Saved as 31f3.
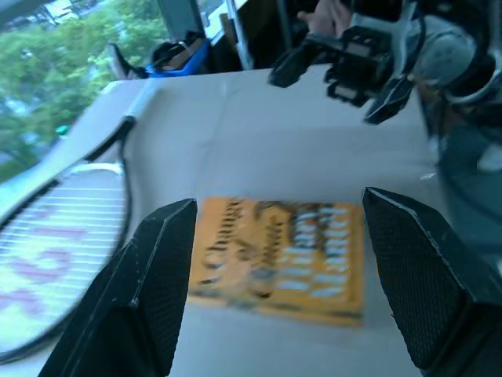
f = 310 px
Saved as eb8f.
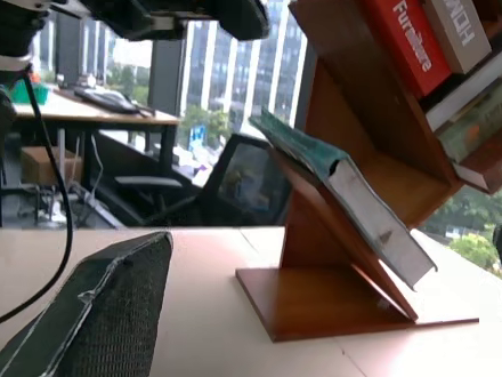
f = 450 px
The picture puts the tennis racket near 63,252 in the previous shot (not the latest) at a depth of 44 centimetres.
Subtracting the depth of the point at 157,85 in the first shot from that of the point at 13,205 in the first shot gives -20 centimetres.
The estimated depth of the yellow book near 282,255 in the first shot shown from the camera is 36 centimetres.
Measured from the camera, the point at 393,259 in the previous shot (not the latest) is 8 centimetres away.
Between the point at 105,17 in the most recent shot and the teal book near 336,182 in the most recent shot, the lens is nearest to the point at 105,17 in the most recent shot.
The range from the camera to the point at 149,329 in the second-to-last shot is 6 centimetres.
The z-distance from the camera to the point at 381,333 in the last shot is 49 centimetres.
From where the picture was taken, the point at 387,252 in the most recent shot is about 36 centimetres away.
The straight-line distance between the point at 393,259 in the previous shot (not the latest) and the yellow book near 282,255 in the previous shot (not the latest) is 28 centimetres.
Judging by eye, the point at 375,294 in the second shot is 56 centimetres from the camera.
